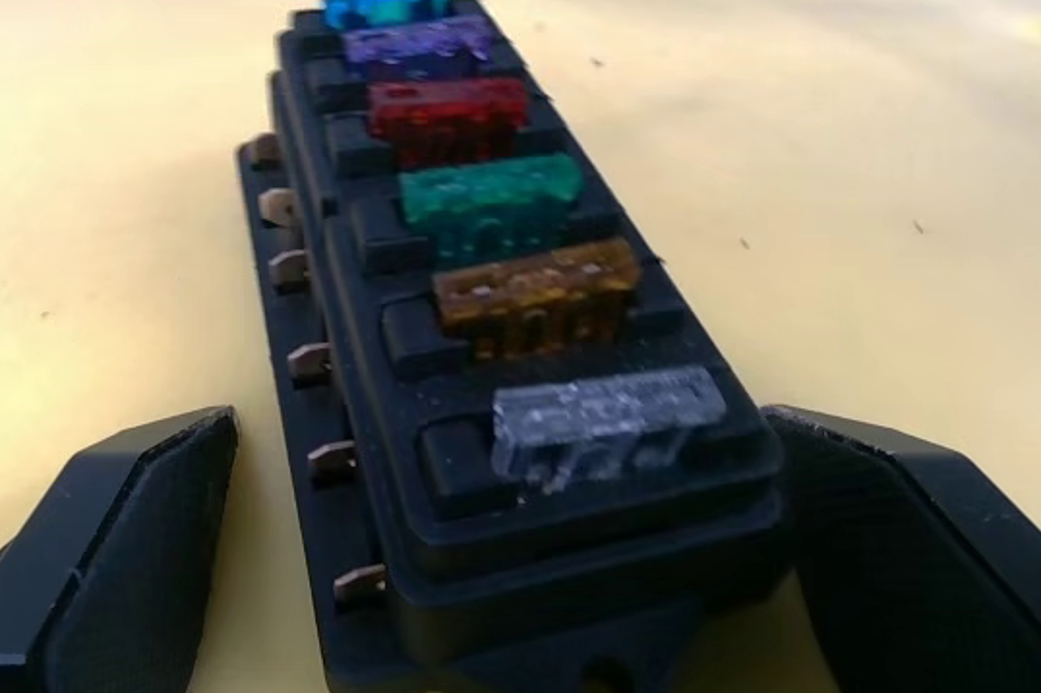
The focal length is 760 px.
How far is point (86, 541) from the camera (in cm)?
6.5
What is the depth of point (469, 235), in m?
0.089
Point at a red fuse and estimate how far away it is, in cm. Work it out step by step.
Pixel: (442, 122)
Edges: (370, 127), (526, 119)
Size in the image = √((526 - 370)² + (127 - 119)²) = 156 px
Actual size ≈ 2.1 cm
Distance from the camera = focal length · actual size / size in the image = 760 · 2.1 / 156 = 10.2 cm
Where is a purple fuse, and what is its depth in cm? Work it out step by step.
Pixel: (442, 49)
Edges: (350, 62), (490, 42)
Size in the image = √((490 - 350)² + (62 - 42)²) = 141 px
Actual size ≈ 2.0 cm
Distance from the camera = focal length · actual size / size in the image = 760 · 2.0 / 141 = 10.8 cm
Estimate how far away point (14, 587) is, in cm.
6.0
